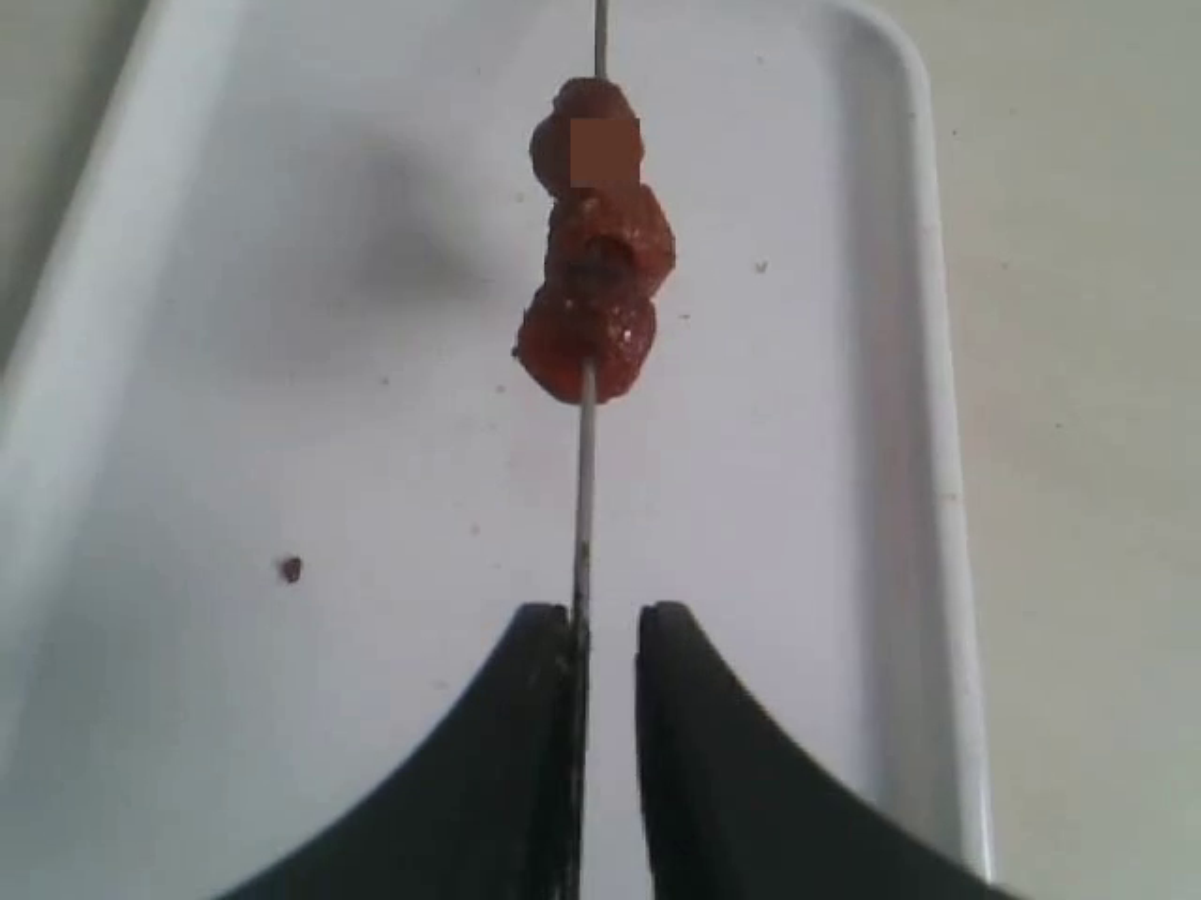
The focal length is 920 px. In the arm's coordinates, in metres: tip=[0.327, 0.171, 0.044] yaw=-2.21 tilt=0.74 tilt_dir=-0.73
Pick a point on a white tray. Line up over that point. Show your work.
White tray: at (284, 375)
Spot straight below the gripper: (571, 712)
Offset right in the image: about -0.062 m
Offset up in the image: about 0.067 m
Image right, in the arm's axes = (cos(yaw), sin(yaw)) = (cos(-2.21), sin(-2.21)) = (-0.597, -0.803)
Image up, in the arm's axes = (-sin(yaw), cos(yaw)) = (0.803, -0.597)
Move = offset right * image right + offset up * image up = -0.062 * (-0.597, -0.803) + 0.067 * (0.803, -0.597) = (0.091, 0.010) m
New position = tip + move = (0.327, 0.171) + (0.091, 0.010) = (0.418, 0.181) m
Distance to move = sqrt(0.091^2 + 0.010^2) = 0.092 m
Already lined up (within 0.02 m)? 0.092 >= 0.02, so no
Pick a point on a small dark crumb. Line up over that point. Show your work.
Small dark crumb: at (291, 569)
Spot straight below the gripper: (571, 712)
Offset right in the image: about -0.055 m
Offset up in the image: about 0.026 m
Image right, in the arm's axes = (cos(yaw), sin(yaw)) = (cos(-2.21), sin(-2.21)) = (-0.597, -0.803)
Image up, in the arm's axes = (-sin(yaw), cos(yaw)) = (0.803, -0.597)
Move = offset right * image right + offset up * image up = -0.055 * (-0.597, -0.803) + 0.026 * (0.803, -0.597) = (0.054, 0.029) m
New position = tip + move = (0.327, 0.171) + (0.054, 0.029) = (0.381, 0.200) m
Distance to move = sqrt(0.054^2 + 0.029^2) = 0.061 m
Already lined up (within 0.02 m)? 0.061 >= 0.02, so no
